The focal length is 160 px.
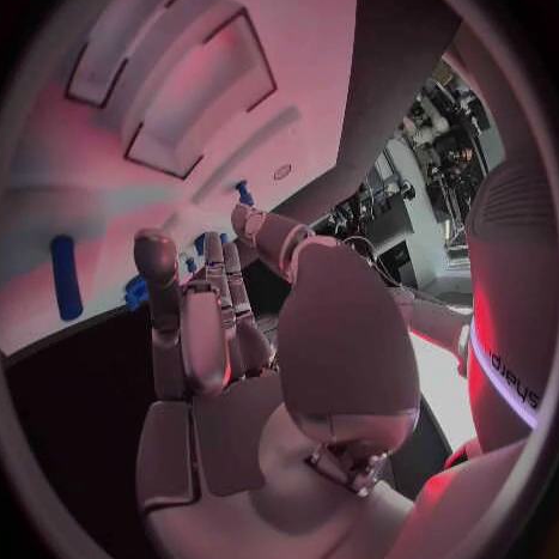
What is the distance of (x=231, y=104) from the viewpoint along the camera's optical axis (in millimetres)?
57

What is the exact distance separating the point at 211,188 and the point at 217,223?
6.6 centimetres

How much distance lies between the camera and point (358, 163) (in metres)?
0.29

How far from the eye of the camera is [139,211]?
88 millimetres

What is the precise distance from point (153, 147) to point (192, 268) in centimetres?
18.3

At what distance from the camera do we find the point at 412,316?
15.04 inches

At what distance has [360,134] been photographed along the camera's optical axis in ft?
0.59

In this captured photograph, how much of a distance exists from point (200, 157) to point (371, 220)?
1648 mm

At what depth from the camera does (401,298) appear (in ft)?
1.35

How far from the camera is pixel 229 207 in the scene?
0.17m

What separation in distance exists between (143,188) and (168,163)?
37 millimetres

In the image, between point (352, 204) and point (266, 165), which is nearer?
point (266, 165)

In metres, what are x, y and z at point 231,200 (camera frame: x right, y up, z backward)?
(-0.050, 0.067, -0.158)

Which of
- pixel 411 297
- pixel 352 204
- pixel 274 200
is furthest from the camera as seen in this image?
pixel 352 204

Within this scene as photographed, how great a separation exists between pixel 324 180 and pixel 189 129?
0.915ft

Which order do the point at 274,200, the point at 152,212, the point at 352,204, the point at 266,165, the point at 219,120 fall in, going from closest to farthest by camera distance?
the point at 219,120
the point at 152,212
the point at 266,165
the point at 274,200
the point at 352,204

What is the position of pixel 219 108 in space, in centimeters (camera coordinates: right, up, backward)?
(-2.7, 6.4, -5.5)

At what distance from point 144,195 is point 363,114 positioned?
0.749 feet

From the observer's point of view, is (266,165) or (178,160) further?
(266,165)

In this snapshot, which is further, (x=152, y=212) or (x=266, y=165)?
(x=266, y=165)

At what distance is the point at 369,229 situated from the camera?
54.74 inches

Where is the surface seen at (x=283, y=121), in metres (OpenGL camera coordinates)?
(0.003, 0.098, -0.101)

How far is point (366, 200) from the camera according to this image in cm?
126.1
